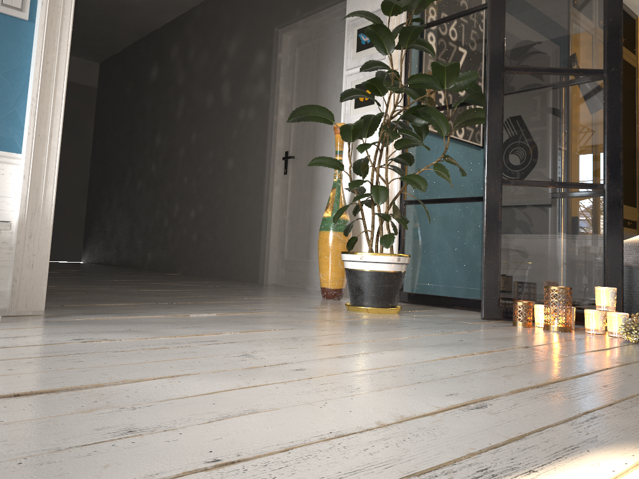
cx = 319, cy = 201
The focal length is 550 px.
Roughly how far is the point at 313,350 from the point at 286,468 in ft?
2.88

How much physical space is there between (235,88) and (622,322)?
4119 mm

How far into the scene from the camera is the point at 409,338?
1.90 meters

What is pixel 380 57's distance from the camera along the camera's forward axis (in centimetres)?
364

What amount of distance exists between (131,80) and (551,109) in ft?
19.9

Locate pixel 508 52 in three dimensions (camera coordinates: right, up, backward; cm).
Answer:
(92, 73, -269)

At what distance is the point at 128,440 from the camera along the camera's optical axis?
76 centimetres

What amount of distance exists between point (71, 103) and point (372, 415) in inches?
324

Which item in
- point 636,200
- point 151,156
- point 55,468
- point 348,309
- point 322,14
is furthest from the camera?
point 151,156

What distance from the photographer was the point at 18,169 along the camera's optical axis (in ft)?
6.98

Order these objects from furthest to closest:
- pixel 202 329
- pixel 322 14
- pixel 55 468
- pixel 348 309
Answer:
1. pixel 322 14
2. pixel 348 309
3. pixel 202 329
4. pixel 55 468

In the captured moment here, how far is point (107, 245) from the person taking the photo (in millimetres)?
7384

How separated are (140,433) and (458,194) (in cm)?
273

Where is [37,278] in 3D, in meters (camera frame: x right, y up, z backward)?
(-1.09, -0.30, -2.13)

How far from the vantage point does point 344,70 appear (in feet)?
12.8

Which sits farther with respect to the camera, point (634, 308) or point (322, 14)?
point (322, 14)

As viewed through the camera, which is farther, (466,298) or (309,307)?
(466,298)

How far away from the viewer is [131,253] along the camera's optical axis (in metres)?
6.80

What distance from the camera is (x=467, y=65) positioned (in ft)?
10.9

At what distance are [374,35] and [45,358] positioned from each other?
234 centimetres

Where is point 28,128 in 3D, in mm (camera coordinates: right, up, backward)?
(-1111, 279, -2107)

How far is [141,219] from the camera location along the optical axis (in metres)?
6.68

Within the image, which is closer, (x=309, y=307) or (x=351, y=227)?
(x=309, y=307)
